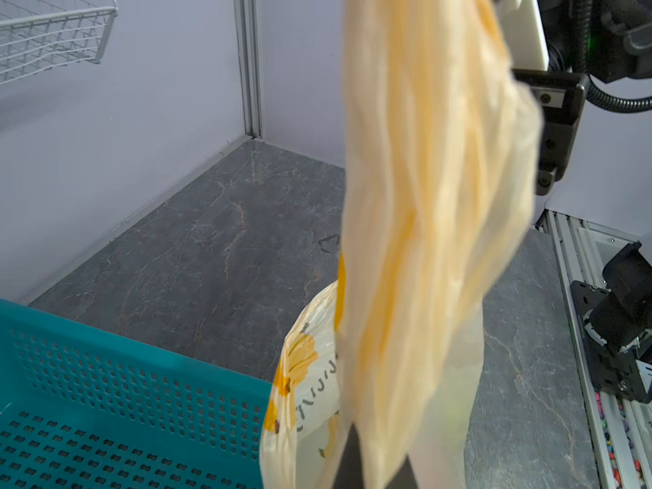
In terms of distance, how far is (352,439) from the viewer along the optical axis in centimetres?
7.5

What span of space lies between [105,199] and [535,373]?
67.4 centimetres

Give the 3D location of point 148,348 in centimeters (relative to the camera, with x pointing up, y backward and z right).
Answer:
(-8.4, -31.3, -15.1)

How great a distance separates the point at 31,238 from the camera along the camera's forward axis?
1.571 ft

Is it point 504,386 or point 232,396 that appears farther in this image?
point 504,386

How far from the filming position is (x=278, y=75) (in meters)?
0.77

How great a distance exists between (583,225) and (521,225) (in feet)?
2.66

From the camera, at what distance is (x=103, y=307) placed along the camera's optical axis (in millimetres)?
469

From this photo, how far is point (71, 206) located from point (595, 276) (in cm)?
86.6

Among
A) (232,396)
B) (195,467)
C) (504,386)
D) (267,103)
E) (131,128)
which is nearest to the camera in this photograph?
(232,396)

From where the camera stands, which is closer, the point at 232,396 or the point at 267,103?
the point at 232,396

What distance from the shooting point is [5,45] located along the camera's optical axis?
0.27 meters

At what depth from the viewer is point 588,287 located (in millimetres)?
539

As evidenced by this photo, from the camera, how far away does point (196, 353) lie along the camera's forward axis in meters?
0.43

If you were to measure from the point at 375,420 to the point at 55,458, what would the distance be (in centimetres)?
40.4

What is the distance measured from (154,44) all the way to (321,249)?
15.64 inches

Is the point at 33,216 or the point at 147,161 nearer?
the point at 33,216

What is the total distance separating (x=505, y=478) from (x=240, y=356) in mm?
328

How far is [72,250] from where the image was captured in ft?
1.74

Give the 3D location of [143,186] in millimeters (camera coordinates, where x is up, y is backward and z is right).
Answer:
(92, -618, -305)

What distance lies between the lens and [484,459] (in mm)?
354

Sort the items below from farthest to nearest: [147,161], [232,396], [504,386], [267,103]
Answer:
[267,103]
[147,161]
[504,386]
[232,396]

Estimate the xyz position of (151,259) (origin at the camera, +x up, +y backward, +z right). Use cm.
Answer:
(-2.0, -53.3, -25.3)
